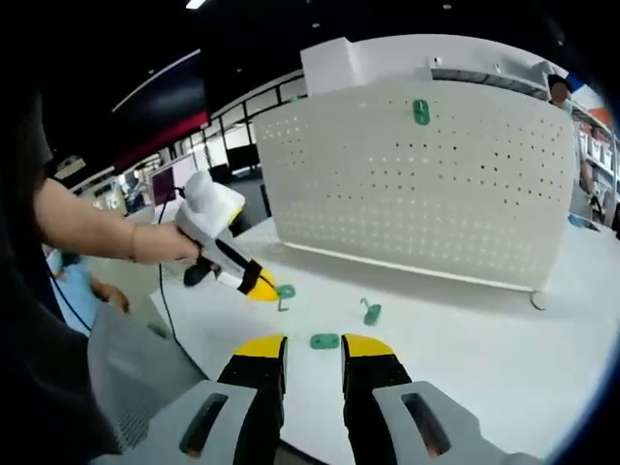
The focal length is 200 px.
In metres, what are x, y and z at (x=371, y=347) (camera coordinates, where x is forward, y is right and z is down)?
(0.085, 0.027, 0.051)

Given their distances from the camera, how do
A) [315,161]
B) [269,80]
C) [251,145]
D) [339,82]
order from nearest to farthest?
[315,161]
[339,82]
[251,145]
[269,80]

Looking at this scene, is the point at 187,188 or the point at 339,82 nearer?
the point at 187,188

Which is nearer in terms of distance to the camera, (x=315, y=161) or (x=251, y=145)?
(x=315, y=161)

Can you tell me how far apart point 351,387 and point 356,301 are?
31.0cm

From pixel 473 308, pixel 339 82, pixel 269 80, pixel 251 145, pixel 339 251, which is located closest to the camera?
pixel 473 308

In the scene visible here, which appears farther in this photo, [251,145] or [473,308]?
[251,145]

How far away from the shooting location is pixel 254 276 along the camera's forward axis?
267 mm

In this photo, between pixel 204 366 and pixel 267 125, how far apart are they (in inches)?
20.49

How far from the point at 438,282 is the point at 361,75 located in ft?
9.460

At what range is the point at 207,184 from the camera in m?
0.199

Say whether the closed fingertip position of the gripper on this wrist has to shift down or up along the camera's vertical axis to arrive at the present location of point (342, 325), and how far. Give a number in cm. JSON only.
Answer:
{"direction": "down", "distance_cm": 8.5}

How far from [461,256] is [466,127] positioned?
0.782 feet

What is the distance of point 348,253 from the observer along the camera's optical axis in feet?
1.582

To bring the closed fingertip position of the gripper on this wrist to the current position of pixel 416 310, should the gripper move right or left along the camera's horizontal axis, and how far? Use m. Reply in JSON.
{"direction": "right", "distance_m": 0.166}

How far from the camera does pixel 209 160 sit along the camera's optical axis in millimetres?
5023

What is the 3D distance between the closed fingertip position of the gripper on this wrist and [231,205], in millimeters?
172

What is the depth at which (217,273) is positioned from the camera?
0.768 feet

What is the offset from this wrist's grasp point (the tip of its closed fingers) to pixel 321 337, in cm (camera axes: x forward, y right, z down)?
(16.2, 0.0, 9.5)

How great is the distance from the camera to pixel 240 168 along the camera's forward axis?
2.820 m

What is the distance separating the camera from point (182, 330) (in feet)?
1.083

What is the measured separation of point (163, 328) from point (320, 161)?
505 mm

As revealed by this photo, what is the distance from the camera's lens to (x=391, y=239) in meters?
0.399

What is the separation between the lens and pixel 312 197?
0.463 meters

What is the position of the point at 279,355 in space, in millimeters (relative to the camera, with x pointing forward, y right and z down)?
(83, -16, 53)

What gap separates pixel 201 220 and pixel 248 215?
2534 millimetres

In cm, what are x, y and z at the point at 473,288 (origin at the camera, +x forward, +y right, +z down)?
(31.2, 32.0, 9.7)
